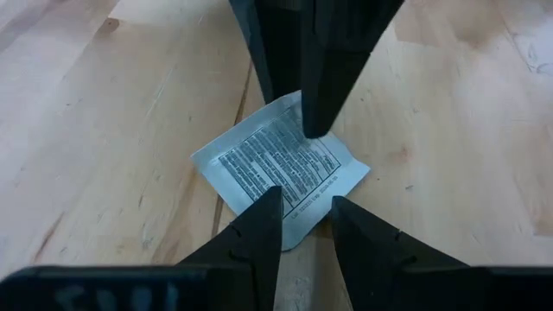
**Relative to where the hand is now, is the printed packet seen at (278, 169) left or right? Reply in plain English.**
For alignment with the printed packet seen at (278, 169), the direction of travel is left.

